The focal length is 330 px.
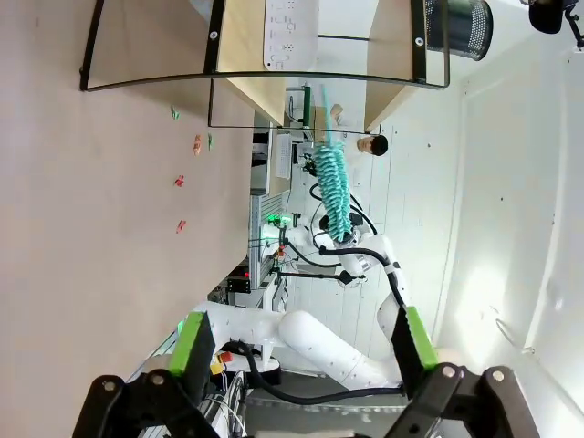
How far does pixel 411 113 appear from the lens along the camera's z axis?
352.3cm

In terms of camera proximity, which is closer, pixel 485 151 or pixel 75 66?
pixel 75 66

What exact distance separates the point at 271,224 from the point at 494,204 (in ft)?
6.75

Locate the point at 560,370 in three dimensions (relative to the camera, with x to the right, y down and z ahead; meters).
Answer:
(1.688, 0.920, 1.430)

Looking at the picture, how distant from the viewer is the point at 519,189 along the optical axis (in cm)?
222.9

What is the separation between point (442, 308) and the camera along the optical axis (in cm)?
386.8

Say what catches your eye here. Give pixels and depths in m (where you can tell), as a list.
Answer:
- shelf (245,41): 0.327 m
- duster (333,187)

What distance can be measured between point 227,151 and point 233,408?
933 millimetres

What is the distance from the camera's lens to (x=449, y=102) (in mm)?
3411

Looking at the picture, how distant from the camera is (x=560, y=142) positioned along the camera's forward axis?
1636 millimetres

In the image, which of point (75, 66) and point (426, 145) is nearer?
point (75, 66)

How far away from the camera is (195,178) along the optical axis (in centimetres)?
63.7

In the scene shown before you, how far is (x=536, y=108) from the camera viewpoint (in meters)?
1.91

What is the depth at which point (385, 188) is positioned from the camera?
374.5cm

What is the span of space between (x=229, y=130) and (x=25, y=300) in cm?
67.7

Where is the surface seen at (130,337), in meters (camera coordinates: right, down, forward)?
(-0.234, 0.163, 0.417)

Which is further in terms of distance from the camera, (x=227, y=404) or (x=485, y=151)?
(x=485, y=151)

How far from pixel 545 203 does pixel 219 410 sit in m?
2.35
